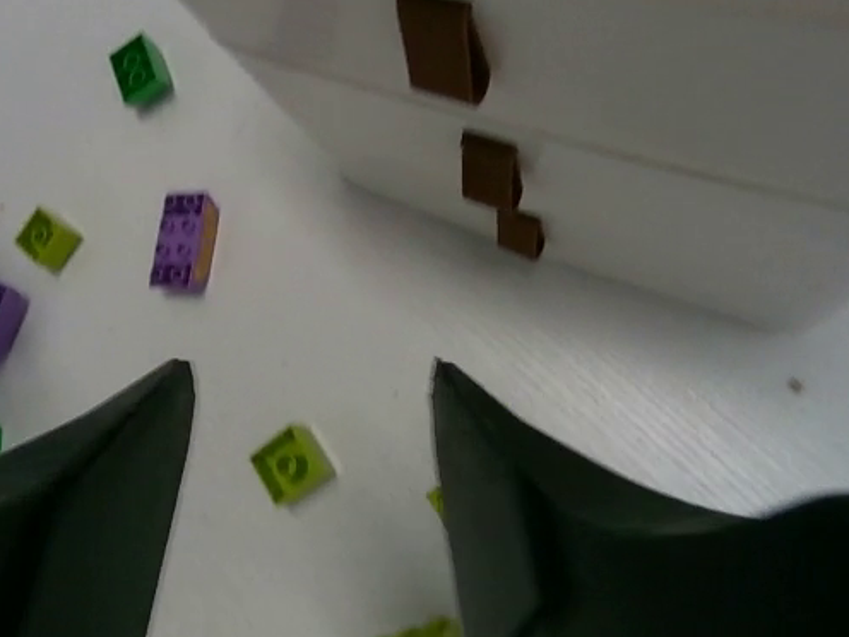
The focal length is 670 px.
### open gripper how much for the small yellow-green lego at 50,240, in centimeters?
That'd be about 4.0 cm.

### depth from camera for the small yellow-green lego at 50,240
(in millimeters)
Approximately 467 mm.

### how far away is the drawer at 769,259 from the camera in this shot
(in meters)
0.226 m or so.

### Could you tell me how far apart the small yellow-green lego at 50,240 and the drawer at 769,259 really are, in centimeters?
It's about 42.5 cm.

